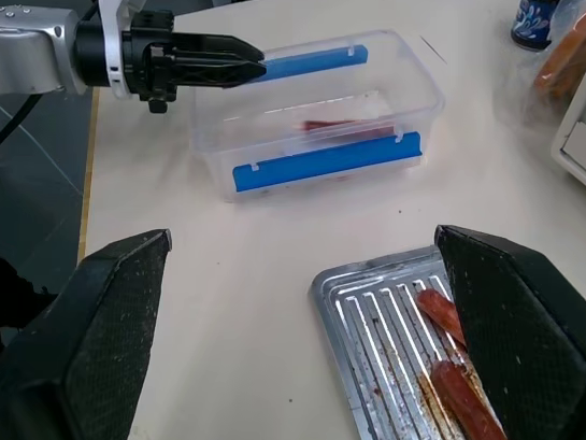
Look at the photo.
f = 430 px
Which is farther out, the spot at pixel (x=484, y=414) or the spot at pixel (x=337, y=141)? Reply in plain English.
Measured from the camera, the farther of the spot at pixel (x=484, y=414) and the spot at pixel (x=337, y=141) is the spot at pixel (x=337, y=141).
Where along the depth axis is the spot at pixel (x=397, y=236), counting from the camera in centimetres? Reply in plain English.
The camera is separated from the spot at pixel (x=397, y=236) by 32.8 cm.
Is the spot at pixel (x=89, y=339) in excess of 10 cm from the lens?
No
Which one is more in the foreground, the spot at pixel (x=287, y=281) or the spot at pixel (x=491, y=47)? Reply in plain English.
Checking the spot at pixel (x=287, y=281) against the spot at pixel (x=491, y=47), the one with less depth is the spot at pixel (x=287, y=281).
